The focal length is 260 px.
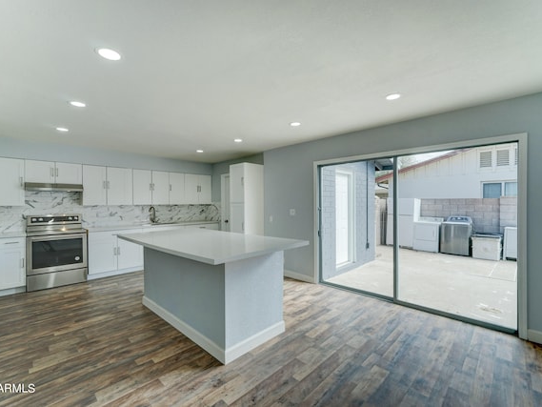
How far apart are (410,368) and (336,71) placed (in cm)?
247

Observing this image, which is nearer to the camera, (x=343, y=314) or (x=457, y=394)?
(x=457, y=394)

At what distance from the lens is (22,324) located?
2.90 metres

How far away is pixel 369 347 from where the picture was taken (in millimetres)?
2398

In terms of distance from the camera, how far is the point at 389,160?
3.61m

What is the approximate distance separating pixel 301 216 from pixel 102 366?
10.5 feet

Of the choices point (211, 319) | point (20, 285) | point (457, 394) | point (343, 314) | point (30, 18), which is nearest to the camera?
point (30, 18)

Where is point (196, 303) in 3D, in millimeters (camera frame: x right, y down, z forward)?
(-734, 989, 2533)

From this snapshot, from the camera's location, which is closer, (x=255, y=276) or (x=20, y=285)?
(x=255, y=276)

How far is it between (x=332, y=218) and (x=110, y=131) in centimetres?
373

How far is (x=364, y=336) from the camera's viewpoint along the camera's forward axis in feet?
8.48

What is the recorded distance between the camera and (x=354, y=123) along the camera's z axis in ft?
10.9

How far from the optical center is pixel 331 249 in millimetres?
4521

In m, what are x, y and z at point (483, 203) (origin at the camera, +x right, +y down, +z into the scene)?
(2.57, 0.00, 3.09)

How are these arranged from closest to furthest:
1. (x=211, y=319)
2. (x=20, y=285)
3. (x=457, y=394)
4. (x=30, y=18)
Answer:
(x=30, y=18) → (x=457, y=394) → (x=211, y=319) → (x=20, y=285)

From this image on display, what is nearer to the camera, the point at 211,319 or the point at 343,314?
the point at 211,319

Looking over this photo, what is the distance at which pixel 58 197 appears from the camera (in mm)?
4670

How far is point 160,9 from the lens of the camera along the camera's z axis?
1340 mm

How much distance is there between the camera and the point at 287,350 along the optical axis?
7.72 feet

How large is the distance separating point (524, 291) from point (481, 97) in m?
1.95

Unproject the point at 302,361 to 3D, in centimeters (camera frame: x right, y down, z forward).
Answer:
(27, 135, 219)

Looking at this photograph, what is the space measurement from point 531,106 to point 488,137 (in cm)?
41

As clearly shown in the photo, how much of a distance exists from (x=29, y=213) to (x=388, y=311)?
5882 millimetres
